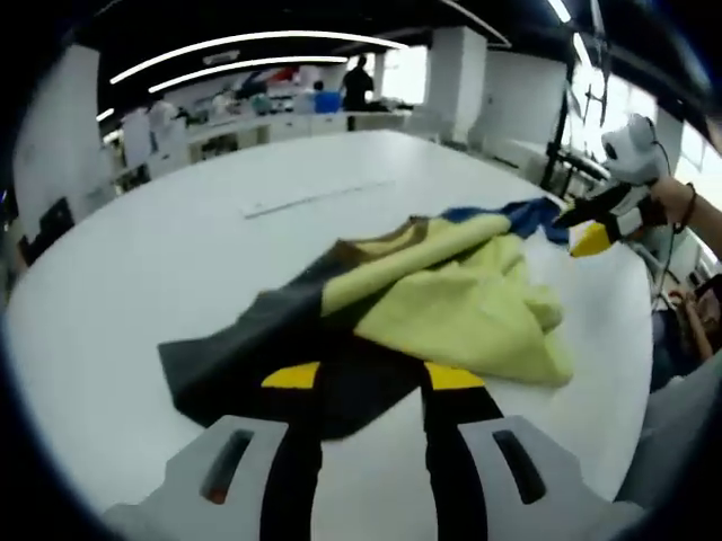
closest between the garment located at <419, 304> and the surface at <384, 184> = garment located at <419, 304>
sensor-to-surface at <378, 194> distance (millimetres) = 407
the surface at <378, 194> to the garment located at <419, 304> dist (millimetres) = 274
farther from camera (the surface at <519, 335> vs the surface at <392, 118>) = surface at <392, 118>
the surface at <166, 295> observed depth (millimetres) = 201
closest between the surface at <279, 161> and the surface at <373, 413> = surface at <373, 413>
the surface at <392, 118> to the surface at <373, 413> dist (millimetres) = 3117
spatial distance the surface at <519, 335> to the surface at <384, 184> (millimetres) = 375
